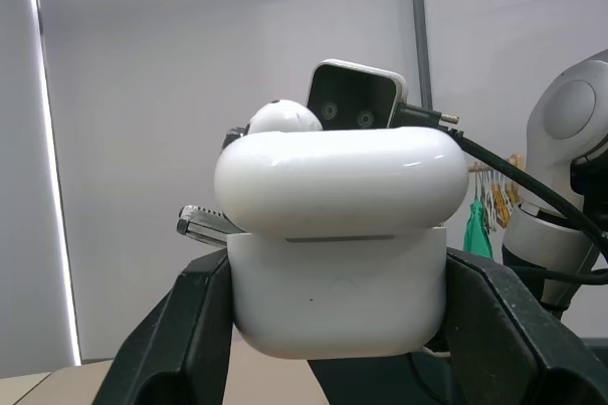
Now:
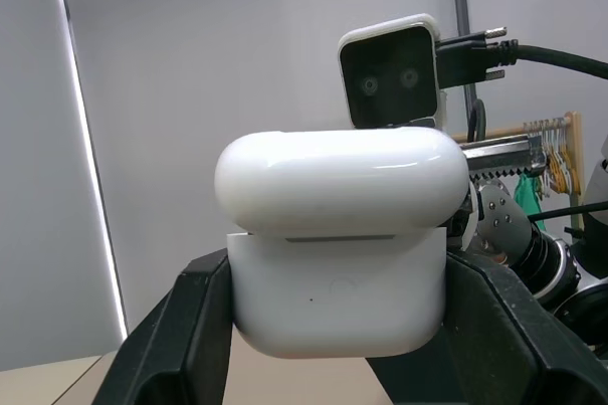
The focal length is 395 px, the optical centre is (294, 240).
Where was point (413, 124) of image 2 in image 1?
hidden
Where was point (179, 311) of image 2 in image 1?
on the gripper
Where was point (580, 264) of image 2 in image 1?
hidden
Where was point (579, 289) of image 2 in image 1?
hidden
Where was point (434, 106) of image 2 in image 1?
hidden
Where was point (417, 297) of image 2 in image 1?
moved
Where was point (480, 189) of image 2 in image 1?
hidden
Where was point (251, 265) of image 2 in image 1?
moved
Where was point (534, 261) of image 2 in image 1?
hidden
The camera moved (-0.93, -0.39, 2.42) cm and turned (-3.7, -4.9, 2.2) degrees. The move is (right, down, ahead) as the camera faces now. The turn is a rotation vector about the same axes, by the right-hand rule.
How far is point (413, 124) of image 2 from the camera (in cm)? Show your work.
In image 1: hidden, so can't triangulate
Depth ≈ 16.7 cm
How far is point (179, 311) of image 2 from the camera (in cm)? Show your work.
In image 1: it moves with the camera, so can't triangulate
Depth ≈ 7.0 cm
